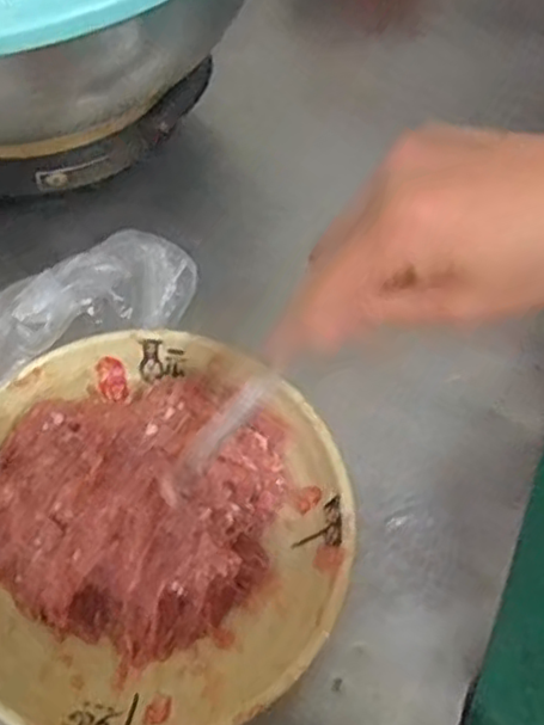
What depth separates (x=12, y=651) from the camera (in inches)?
13.32

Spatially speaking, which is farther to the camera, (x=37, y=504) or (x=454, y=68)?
(x=454, y=68)

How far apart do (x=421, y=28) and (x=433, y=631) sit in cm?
46.0

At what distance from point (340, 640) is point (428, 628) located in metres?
0.043

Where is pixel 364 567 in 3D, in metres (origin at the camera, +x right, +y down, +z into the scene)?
(0.046, 0.106, 0.417)

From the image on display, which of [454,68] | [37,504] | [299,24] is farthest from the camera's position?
[299,24]

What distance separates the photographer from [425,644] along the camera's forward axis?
1.293 feet

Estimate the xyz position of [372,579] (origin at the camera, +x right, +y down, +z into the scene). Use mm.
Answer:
(49, 111, 412)

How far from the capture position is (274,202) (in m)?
0.549

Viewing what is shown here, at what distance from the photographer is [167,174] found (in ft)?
1.780

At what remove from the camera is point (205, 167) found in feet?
1.809

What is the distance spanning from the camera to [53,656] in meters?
0.352

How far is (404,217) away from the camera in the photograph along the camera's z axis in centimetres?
26.3

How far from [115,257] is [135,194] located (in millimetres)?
113

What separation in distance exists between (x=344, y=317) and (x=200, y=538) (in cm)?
13.9

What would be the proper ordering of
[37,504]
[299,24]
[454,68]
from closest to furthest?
[37,504]
[454,68]
[299,24]

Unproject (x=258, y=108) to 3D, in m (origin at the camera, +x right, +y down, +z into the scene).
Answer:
(-0.012, -0.195, 0.585)

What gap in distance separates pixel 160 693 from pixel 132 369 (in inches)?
6.27

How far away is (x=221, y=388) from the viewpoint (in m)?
0.409

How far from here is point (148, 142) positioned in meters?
0.517

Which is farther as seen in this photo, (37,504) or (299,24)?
(299,24)

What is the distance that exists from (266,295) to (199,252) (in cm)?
5.4
